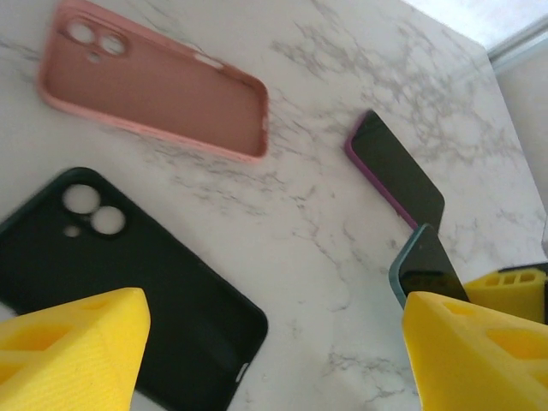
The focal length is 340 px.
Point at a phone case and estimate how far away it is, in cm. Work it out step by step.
Pixel: (113, 72)
Opposite edges: (45, 47), (267, 112)
Apparent size = √((267 - 45)² + (112 - 47)²) = 231 px
Actual size ≈ 15.1 cm
Distance = focal length · actual size / apparent size = 340 · 15.1 / 231 = 22.2 cm
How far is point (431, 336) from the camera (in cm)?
7.9
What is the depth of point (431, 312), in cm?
7.9
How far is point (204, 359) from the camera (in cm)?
19.2
